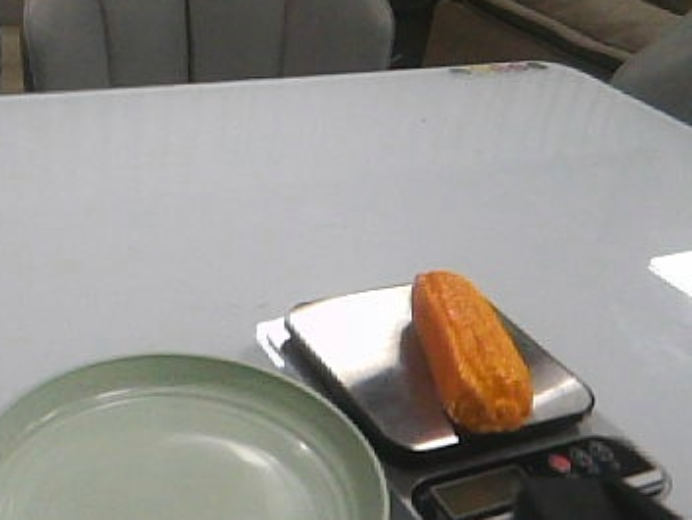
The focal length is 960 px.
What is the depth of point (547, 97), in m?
1.070
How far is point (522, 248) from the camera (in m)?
0.754
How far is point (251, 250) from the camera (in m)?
0.706
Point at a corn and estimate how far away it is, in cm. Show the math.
Location: (481, 377)
Opposite edges: (429, 365), (509, 337)
Apparent size = √((509 − 429)² + (365 − 337)²) = 85 px
Actual size ≈ 4.4 cm
Distance from the camera = focal length × actual size ÷ apparent size = 960 × 4.4 ÷ 85 = 49.7 cm
